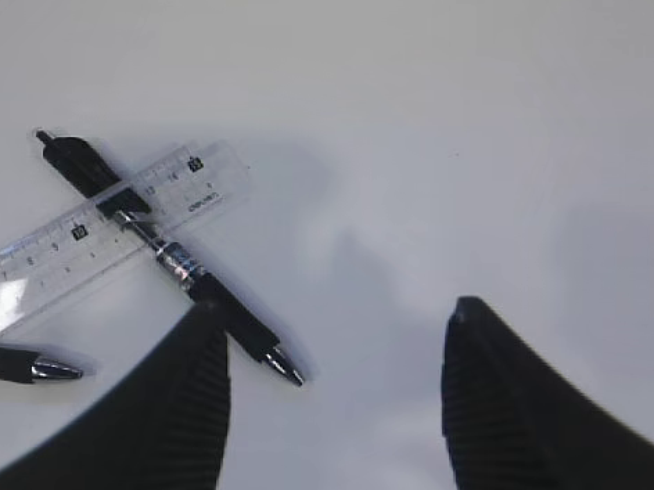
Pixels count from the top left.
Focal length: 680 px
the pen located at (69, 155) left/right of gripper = left
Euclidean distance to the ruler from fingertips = 0.168 metres
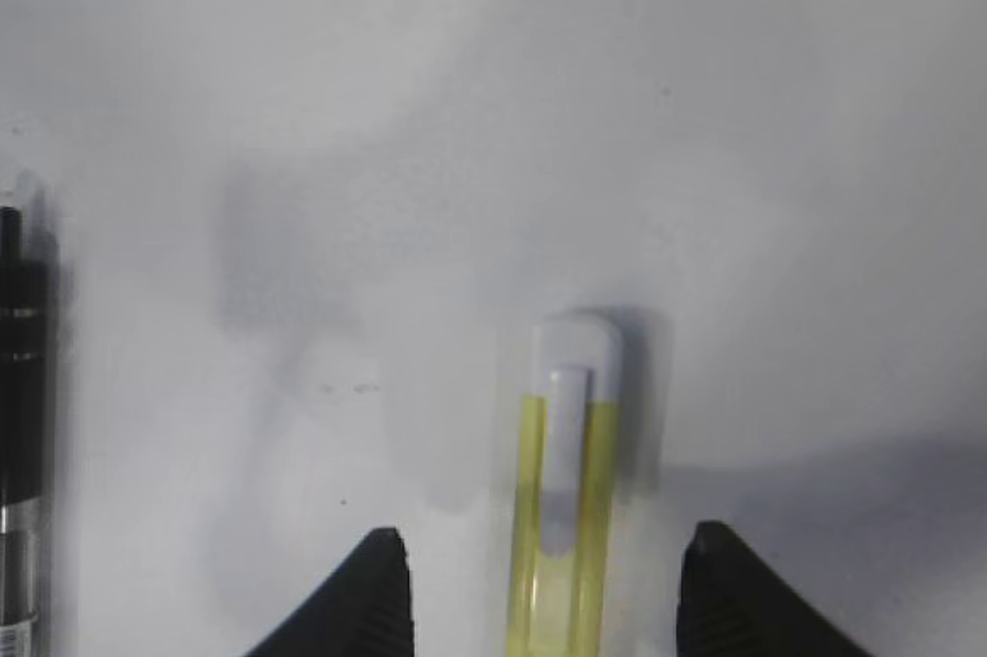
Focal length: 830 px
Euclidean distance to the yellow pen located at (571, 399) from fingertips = 0.023 metres
